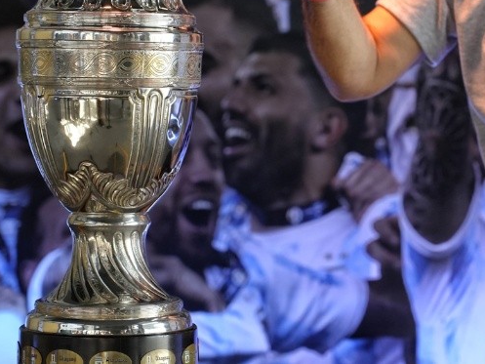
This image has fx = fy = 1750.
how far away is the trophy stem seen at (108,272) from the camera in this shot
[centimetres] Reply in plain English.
From where the picture was taken, the trophy stem seen at (108,272) is about 203.5 centimetres away.
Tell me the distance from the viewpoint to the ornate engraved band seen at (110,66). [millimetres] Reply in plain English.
The ornate engraved band seen at (110,66) sits 1986 millimetres from the camera.
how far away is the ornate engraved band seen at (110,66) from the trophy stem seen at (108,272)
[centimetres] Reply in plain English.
The distance from the trophy stem seen at (108,272) to the ornate engraved band seen at (110,66) is 24.2 centimetres.
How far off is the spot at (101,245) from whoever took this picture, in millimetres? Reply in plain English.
The distance from the camera to the spot at (101,245) is 2043 millimetres.
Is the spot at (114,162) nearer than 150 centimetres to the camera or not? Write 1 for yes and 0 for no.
0
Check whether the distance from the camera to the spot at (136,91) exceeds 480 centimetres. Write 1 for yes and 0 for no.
0
